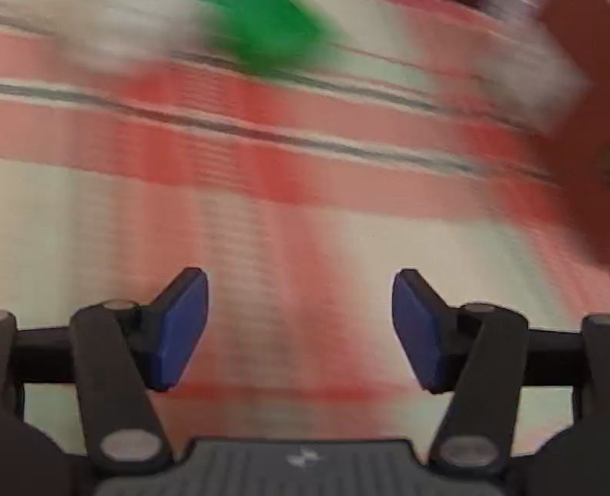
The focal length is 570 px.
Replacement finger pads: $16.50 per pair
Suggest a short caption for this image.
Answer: A gripper moves above a striped cloth in a motion-blurred view.
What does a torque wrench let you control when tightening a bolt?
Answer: It lets you control how much turning force is applied to the bolt.
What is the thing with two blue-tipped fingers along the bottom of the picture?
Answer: It is a black robotic gripper with blue pads on its fingers.
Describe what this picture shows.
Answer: An open black gripper with blue finger pads hovers over a red and white striped cloth, with blurry green, whitish and reddish-brown objects near the top and right edges.
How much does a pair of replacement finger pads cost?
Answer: $16.50 per pair
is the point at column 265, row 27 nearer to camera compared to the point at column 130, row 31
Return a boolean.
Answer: false
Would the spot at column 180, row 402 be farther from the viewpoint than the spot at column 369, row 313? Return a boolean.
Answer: false
